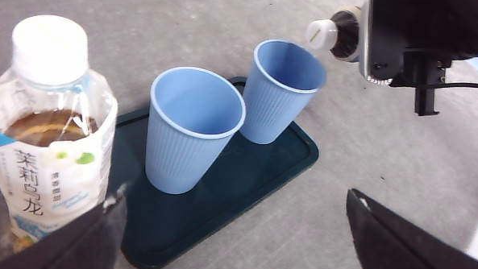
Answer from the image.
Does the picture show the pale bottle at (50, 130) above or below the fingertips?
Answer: above
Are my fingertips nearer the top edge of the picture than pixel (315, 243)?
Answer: yes
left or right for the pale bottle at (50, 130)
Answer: left
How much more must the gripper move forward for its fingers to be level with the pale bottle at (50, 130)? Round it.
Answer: 6 cm
